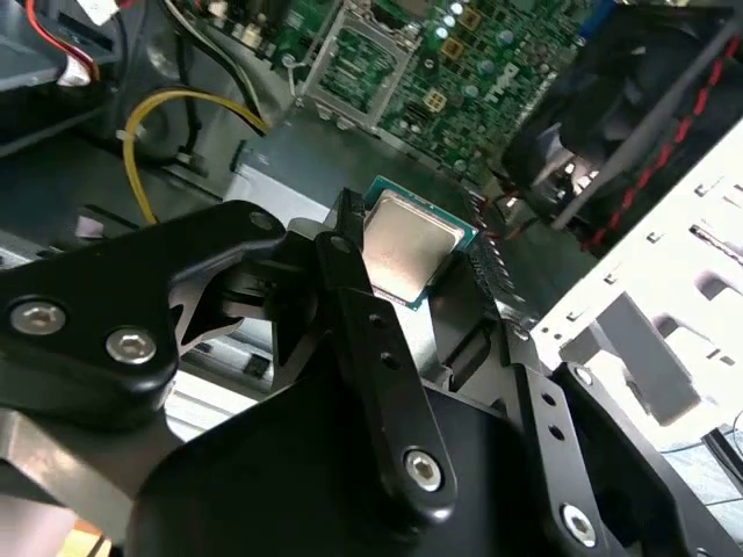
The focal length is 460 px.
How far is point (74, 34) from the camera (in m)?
0.28
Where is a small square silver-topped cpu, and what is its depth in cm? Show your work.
Position in the image: (409, 240)
Edges: (379, 289), (425, 208)
Size in pixels = sqrt((425 - 379)^2 + (289 - 208)^2) = 93 px
Real size: about 3.2 cm
Depth = focal length * real size / size in pixels = 460 * 3.2 / 93 = 15.8 cm
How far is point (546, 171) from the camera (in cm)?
24.2
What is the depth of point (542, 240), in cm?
24.7
